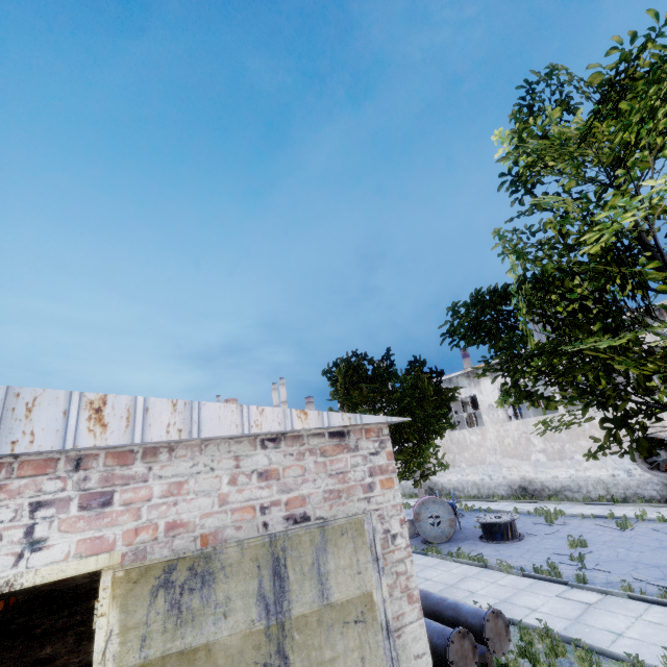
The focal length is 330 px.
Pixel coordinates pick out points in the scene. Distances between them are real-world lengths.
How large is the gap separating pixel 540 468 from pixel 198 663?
85.6ft

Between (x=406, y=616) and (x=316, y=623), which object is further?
(x=406, y=616)

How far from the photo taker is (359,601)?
3537 mm

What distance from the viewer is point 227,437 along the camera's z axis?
3.90 meters

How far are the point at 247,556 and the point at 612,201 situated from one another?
689cm

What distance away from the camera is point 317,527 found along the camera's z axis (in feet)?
12.0

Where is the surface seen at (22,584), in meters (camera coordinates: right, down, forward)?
(-2.52, 2.03, 2.70)

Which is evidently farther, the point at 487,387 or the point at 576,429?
the point at 487,387

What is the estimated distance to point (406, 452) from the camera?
10461 mm

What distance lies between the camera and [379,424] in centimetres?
510

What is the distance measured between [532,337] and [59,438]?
19.9ft

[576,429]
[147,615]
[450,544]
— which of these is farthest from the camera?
[576,429]

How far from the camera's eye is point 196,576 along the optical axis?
314 cm

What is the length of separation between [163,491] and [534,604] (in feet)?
37.2

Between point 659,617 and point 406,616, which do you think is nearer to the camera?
point 406,616

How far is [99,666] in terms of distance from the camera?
107 inches

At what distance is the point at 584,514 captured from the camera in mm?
17469

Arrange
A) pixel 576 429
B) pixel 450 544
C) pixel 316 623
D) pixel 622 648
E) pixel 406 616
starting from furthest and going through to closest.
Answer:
pixel 576 429 → pixel 450 544 → pixel 622 648 → pixel 406 616 → pixel 316 623

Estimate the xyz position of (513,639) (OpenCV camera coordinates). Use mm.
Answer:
(4321, 7352, 8016)

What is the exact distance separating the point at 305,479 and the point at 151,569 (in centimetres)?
178

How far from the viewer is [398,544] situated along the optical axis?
453 centimetres

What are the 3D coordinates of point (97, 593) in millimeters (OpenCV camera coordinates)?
(-11253, 12396, 15898)

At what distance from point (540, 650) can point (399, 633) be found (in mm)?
6122
